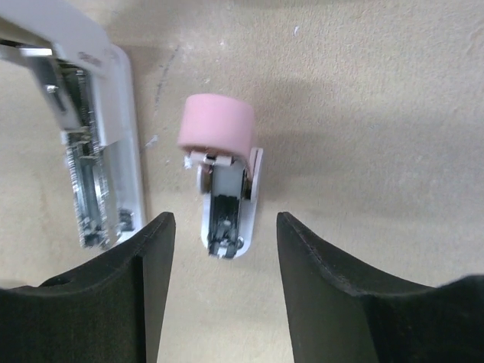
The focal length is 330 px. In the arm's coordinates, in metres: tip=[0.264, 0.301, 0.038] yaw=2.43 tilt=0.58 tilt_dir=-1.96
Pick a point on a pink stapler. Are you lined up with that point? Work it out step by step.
Pink stapler: at (216, 139)
Where the gripper would land: (230, 208)
Gap right in the image ≈ 0.008 m, ignoring height (the point only appears left of the landing spot because of the viewpoint)
Gap up in the image ≈ 0.046 m
Image right, in the arm's axes = (cos(yaw), sin(yaw)) = (cos(2.43), sin(2.43)) = (-0.757, 0.653)
Image up, in the arm's axes = (-sin(yaw), cos(yaw)) = (-0.653, -0.757)
Move = gap right * image right + gap up * image up = 0.008 * (-0.757, 0.653) + 0.046 * (-0.653, -0.757) = (-0.036, -0.030) m
Target = tip + move = (0.264, 0.301) + (-0.036, -0.030) = (0.228, 0.271) m
Distance to move = sqrt((-0.036)^2 + (-0.030)^2) = 0.047 m
Lined up (within 0.02 m)? 0.047 >= 0.02, so no
